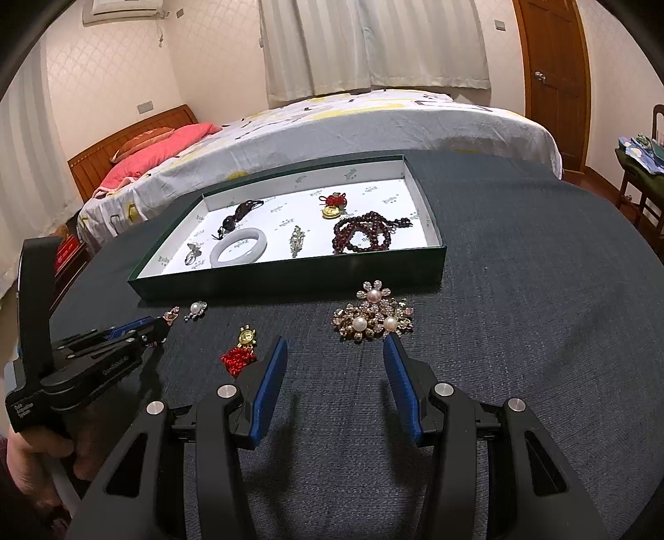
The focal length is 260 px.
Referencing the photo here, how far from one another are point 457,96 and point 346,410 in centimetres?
208.5

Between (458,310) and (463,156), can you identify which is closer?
(458,310)

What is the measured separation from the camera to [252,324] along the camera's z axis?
0.19 m

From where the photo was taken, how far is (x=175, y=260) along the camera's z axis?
29.5 centimetres

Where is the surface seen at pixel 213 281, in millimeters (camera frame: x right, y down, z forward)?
(-106, 2, 204)

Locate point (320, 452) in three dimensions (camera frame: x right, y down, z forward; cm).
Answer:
(-0.8, 9.4, 11.5)

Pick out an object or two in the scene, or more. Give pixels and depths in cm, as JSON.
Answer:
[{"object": "big pearl-and-rhinestone brooch", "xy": [373, 317], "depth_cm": 16.2}]

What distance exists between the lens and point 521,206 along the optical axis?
24.1 centimetres

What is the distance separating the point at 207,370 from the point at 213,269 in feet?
0.27

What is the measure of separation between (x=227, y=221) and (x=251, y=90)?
2019 mm

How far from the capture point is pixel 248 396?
0.07 meters

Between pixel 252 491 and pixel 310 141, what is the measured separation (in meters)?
0.62

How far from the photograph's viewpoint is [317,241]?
9.96 inches

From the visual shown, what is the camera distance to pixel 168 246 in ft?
0.98

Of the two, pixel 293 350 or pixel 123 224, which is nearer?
pixel 293 350

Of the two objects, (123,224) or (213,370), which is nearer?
(213,370)

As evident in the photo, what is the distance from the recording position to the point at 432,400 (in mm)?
72

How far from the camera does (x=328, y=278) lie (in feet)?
0.62
